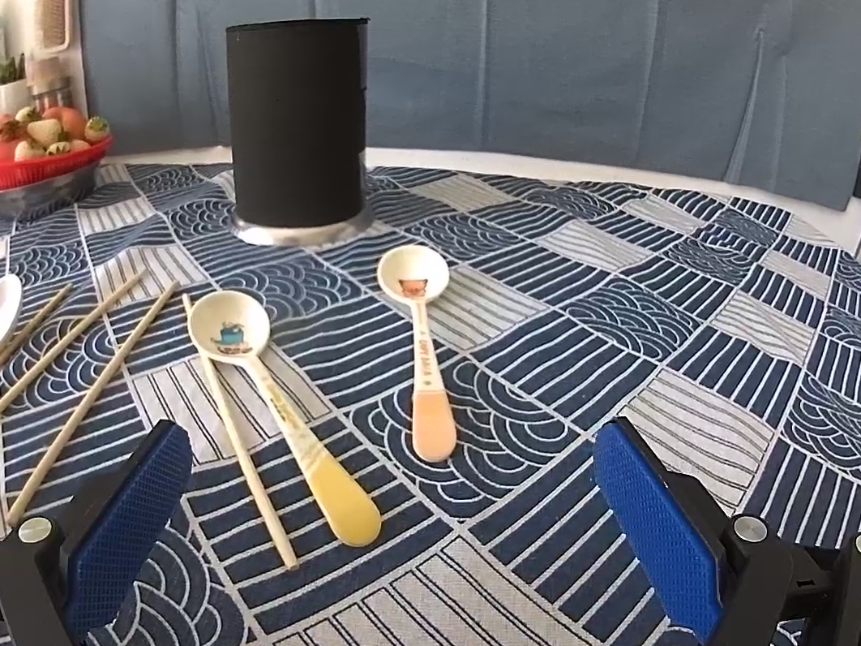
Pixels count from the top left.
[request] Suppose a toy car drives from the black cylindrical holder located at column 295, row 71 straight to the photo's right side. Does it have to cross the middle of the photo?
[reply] Yes
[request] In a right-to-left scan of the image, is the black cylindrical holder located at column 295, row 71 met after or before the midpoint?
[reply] After
